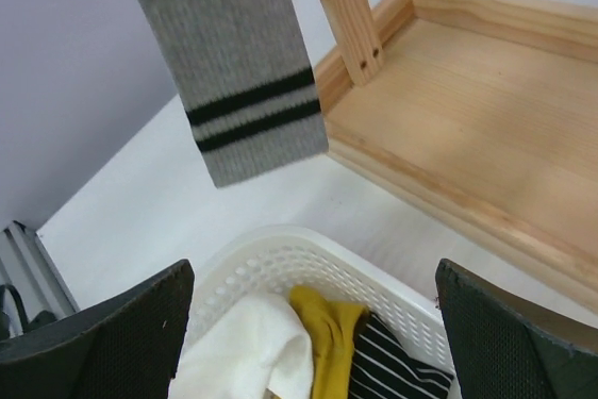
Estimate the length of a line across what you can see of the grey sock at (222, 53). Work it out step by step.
True size ≈ 7.2 cm
Opposite edges: (171, 72), (298, 27)
Size in the image = √((298 - 171)² + (72 - 27)²) = 135 px
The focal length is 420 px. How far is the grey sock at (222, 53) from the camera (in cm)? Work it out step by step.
Distance from the camera = focal length · true size / size in the image = 420 · 7.2 / 135 = 22.4 cm
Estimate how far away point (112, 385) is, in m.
0.091
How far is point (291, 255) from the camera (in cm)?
35.0
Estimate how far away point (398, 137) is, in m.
0.441
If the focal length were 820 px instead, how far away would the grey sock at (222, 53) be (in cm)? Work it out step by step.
Distance from the camera = focal length · true size / size in the image = 820 · 7.2 / 135 = 43.7 cm
